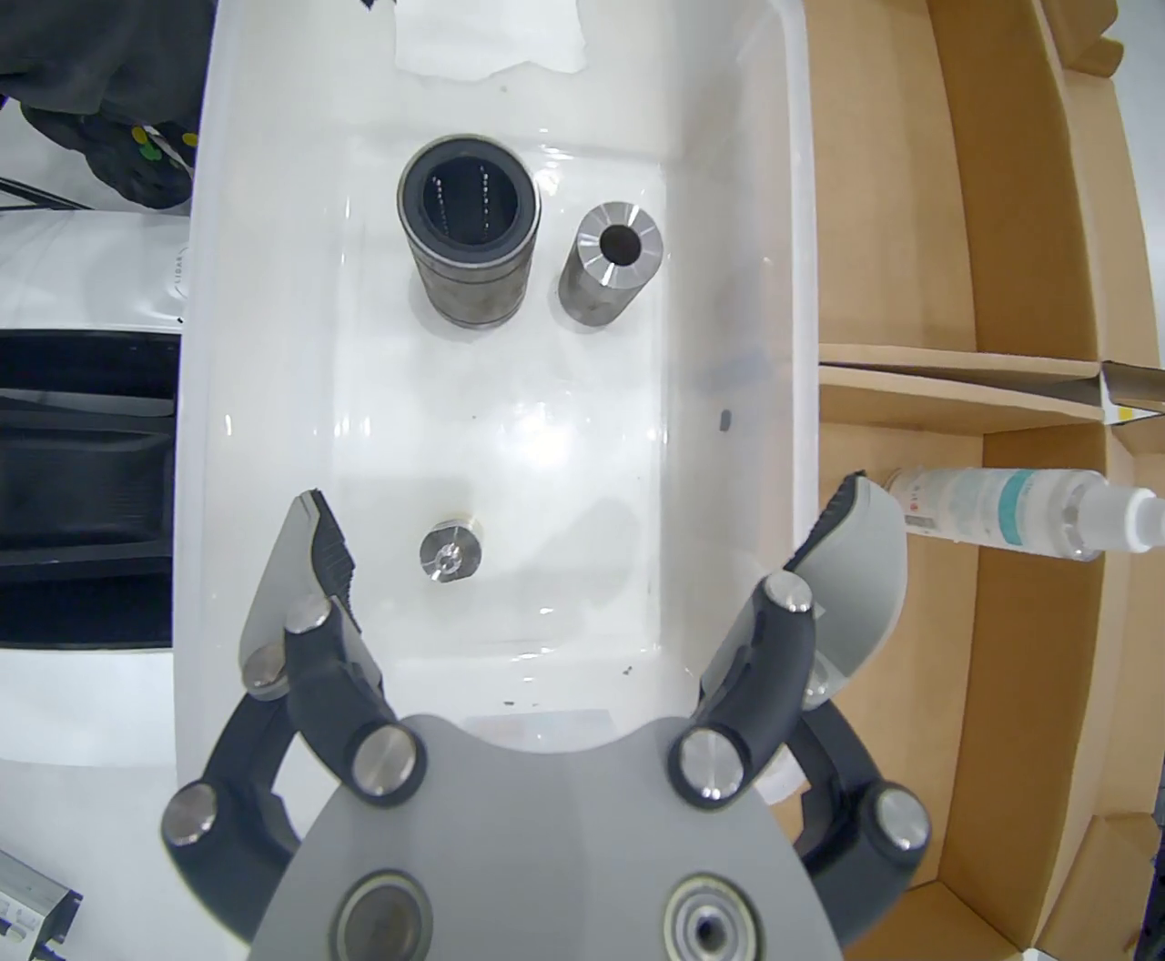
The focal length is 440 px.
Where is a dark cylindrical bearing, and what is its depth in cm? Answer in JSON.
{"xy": [467, 198], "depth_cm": 17.5}
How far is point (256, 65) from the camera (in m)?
0.133
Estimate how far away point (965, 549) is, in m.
0.267
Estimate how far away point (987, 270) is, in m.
0.260
